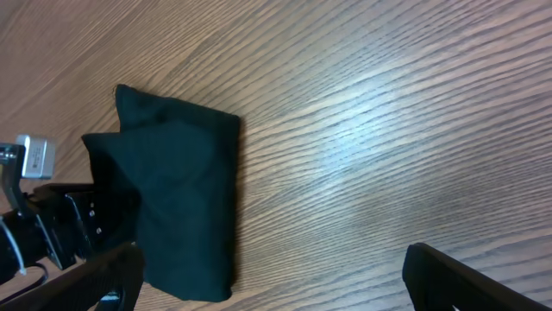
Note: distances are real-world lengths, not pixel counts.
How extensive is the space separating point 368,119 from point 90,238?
0.302m

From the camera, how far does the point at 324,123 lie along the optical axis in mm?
268

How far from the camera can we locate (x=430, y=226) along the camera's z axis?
0.233 m

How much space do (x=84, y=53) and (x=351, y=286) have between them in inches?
18.52

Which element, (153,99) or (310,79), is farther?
(153,99)

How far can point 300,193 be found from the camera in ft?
0.916

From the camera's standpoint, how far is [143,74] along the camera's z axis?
36.2cm

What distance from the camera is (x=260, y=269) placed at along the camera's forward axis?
298 millimetres

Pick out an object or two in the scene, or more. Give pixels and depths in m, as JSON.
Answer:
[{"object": "shirt", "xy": [177, 199], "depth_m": 0.303}]

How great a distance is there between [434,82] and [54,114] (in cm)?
52.4

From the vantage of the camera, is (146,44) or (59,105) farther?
(59,105)

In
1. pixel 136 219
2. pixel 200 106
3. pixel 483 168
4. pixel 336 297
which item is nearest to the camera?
pixel 483 168

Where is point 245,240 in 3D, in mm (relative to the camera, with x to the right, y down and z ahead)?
(-31, 94, 305)

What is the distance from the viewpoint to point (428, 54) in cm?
23.3

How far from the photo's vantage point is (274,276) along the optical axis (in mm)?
292

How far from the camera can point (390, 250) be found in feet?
0.809

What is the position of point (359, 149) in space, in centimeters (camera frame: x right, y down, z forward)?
(7.8, -0.4, 25.6)

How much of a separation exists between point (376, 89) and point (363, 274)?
0.552ft
